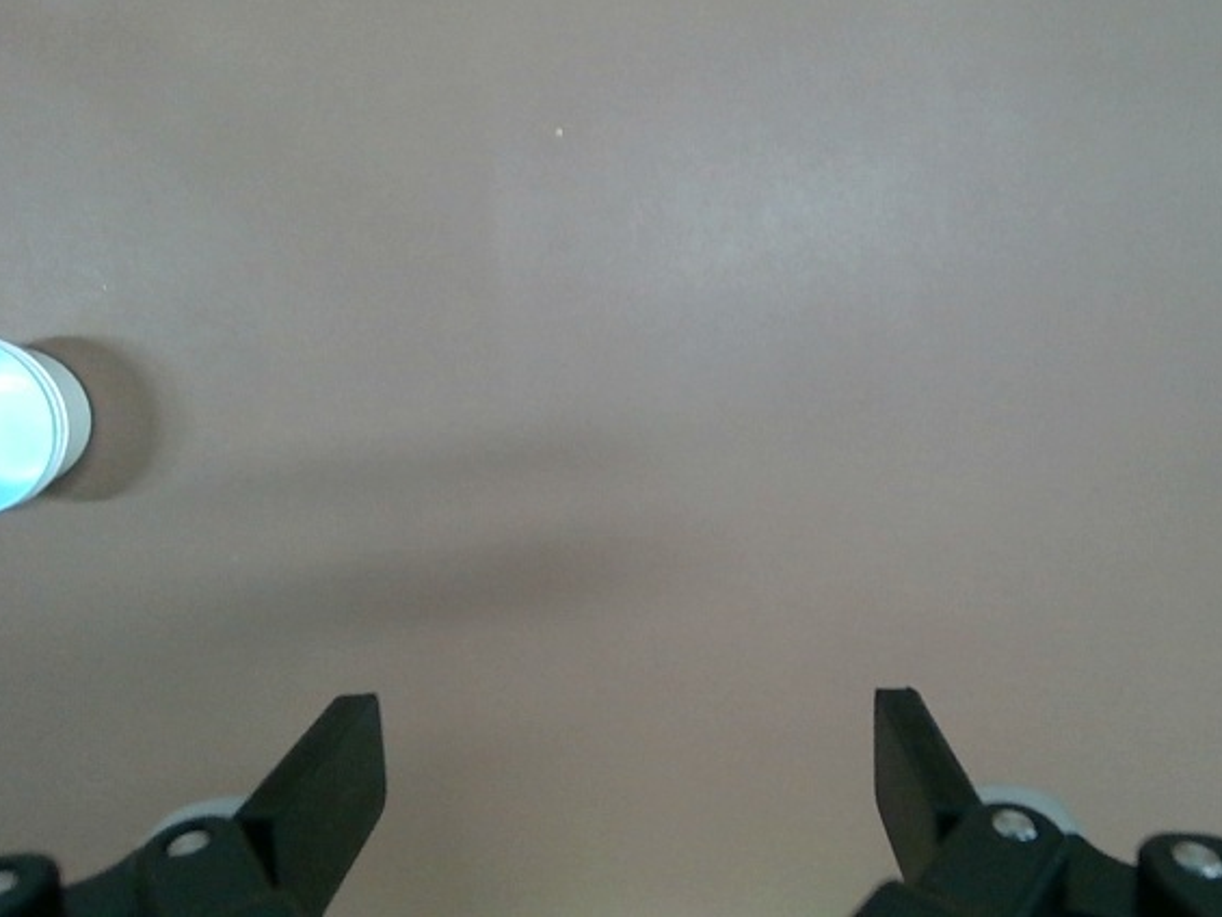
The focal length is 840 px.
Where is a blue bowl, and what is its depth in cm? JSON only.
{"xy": [11, 431], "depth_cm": 55.6}
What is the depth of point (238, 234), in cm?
60.0
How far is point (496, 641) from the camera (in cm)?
64.2
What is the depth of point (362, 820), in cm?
14.0
